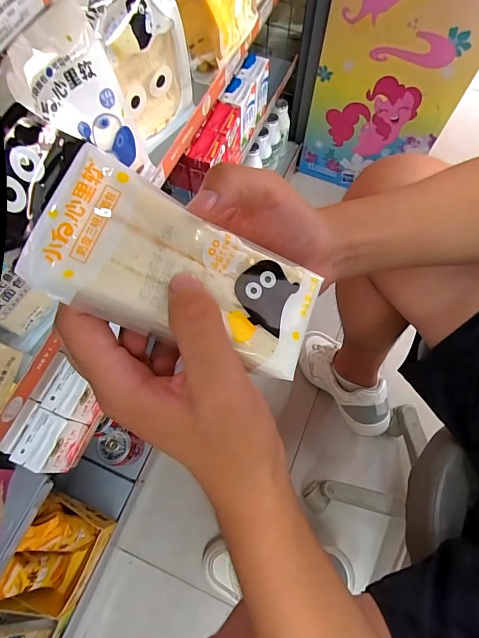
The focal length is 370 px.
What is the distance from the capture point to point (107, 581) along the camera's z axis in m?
0.739

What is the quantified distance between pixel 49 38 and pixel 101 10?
0.084m

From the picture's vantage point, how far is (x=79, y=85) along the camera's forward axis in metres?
0.319

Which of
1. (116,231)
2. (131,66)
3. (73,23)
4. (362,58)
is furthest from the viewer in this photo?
(362,58)

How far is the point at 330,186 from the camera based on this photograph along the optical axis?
1147mm

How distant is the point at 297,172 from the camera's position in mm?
1125

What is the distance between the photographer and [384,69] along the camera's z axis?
789 mm

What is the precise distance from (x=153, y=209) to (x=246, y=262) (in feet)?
0.167

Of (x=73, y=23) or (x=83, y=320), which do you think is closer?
(x=83, y=320)

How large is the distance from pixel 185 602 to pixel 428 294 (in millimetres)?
754

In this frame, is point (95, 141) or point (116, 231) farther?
point (95, 141)

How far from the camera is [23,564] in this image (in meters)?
0.536

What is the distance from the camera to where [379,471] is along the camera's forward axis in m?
0.811

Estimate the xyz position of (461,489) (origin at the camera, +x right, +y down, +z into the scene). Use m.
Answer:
(0.265, 0.203, 0.444)

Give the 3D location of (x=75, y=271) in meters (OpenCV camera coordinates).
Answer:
(-0.072, -0.021, 0.163)

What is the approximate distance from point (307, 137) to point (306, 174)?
0.134 m

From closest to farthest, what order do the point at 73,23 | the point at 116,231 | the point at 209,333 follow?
the point at 209,333 < the point at 116,231 < the point at 73,23

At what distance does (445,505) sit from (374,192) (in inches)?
14.64

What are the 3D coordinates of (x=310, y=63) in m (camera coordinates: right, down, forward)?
(0.167, -0.599, 0.870)

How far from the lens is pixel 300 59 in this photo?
868 millimetres

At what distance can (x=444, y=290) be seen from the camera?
36.8 cm

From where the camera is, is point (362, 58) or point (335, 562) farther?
point (362, 58)

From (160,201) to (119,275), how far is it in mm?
40
